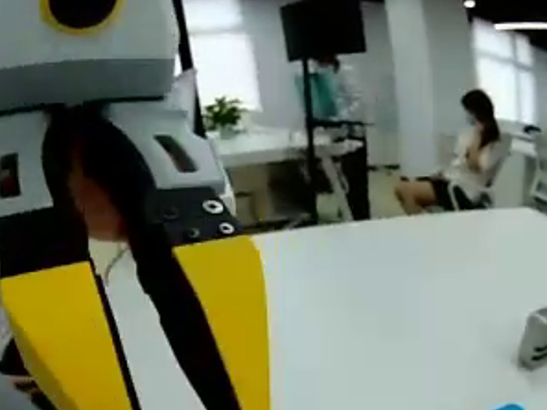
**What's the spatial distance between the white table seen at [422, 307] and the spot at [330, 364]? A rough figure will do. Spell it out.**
Nineteen centimetres.

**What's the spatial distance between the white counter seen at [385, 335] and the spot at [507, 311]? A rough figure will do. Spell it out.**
Twenty-two centimetres.

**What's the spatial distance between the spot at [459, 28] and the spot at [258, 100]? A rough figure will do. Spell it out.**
Two hundred sixty centimetres.

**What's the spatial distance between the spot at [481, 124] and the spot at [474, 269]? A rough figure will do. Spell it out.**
One hundred eighty-four centimetres.

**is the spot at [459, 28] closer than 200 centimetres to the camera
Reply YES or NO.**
NO.

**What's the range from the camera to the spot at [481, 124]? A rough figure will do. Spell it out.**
Two hundred ten centimetres.

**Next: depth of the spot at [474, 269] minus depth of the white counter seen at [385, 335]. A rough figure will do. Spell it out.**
Seventeen centimetres.

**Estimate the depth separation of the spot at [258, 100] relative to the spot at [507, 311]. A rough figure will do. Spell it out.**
Four hundred twenty-three centimetres.

